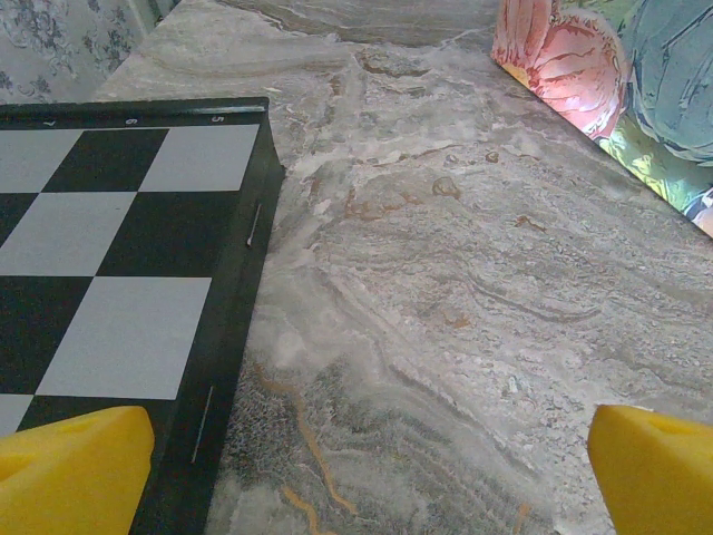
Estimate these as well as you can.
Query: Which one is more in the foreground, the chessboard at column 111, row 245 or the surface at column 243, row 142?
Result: chessboard at column 111, row 245
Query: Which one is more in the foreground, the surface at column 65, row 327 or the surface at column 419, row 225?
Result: surface at column 65, row 327
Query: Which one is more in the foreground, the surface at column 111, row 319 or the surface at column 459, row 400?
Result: surface at column 111, row 319
